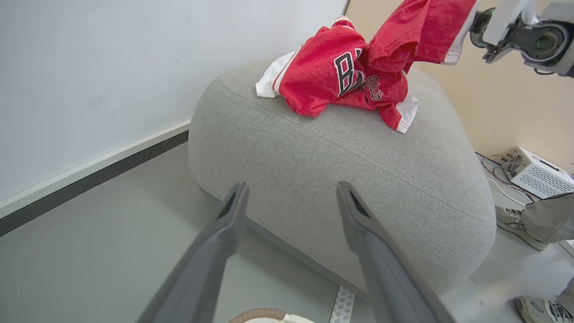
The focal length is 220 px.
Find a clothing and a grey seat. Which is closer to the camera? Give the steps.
Clothing: pixel (343, 71), depth ≈ 30.4 cm
Grey seat: pixel (263, 146), depth ≈ 34.9 cm
Compare the depths: 30.4 < 34.9
Answer: clothing
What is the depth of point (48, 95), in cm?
34.5
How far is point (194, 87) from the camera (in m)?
0.635
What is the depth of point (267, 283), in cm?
46.7
